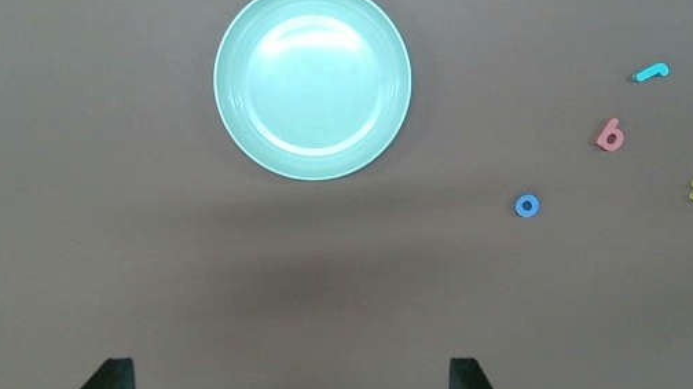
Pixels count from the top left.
As shown by the wrist cam, the gripper reaches the pale mint-green plate located at column 312, row 72 in aim by moving up.
The axial distance from the jaws to the pale mint-green plate located at column 312, row 72 is 392 millimetres.
